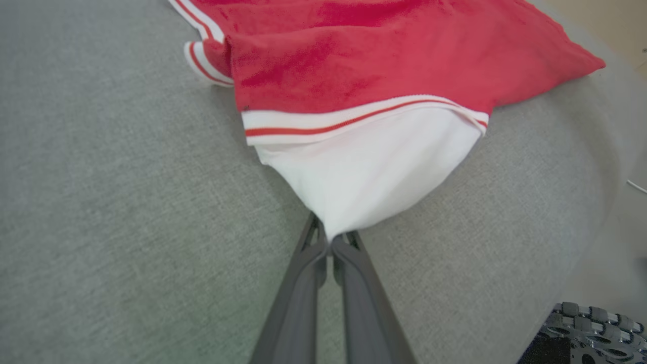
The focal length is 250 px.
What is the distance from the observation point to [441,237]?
0.144 meters

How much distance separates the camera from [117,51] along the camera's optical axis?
0.160 meters

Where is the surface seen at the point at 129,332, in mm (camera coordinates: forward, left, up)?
(95, 78, -56)

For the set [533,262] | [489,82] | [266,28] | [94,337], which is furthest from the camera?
[489,82]

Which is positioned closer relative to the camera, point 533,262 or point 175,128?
point 175,128

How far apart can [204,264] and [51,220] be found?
7.1 centimetres

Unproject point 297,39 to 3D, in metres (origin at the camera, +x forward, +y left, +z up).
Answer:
(0.151, 0.016, 0.095)

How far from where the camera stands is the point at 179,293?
10.4cm

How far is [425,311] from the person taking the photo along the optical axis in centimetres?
12.5

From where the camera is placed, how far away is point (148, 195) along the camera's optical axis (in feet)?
0.386

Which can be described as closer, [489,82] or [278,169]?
[278,169]

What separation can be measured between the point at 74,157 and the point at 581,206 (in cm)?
34.5

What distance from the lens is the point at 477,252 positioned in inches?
5.85

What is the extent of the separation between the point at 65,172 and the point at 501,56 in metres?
0.340

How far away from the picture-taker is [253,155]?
13.9cm

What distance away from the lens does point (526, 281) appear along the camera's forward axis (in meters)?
0.155

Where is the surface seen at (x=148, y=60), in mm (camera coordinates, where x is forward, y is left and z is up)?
(159, 116, 88)

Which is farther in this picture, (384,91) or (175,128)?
(384,91)

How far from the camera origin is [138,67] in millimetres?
155

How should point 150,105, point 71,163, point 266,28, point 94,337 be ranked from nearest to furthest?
point 94,337 < point 71,163 < point 150,105 < point 266,28

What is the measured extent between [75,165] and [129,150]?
25mm

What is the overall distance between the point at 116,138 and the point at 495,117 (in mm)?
265

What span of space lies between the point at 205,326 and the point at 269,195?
0.214 ft
